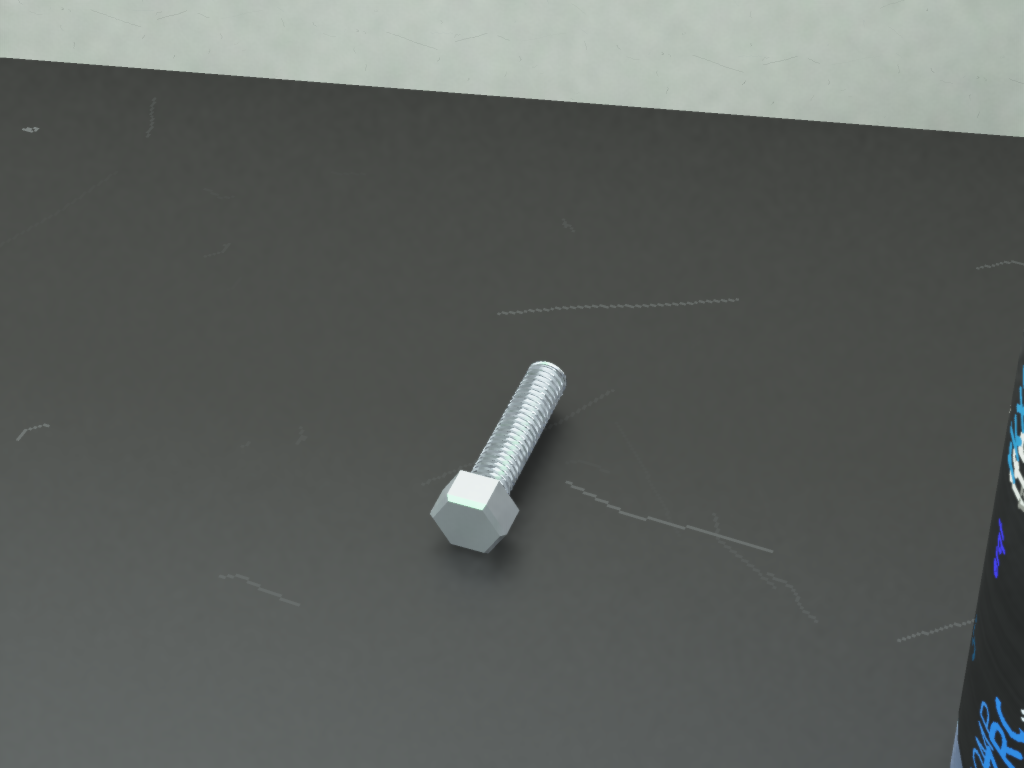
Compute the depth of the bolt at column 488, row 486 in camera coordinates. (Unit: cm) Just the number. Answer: 41.3
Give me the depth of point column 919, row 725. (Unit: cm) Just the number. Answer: 39.0
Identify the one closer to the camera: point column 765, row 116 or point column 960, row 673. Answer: point column 960, row 673
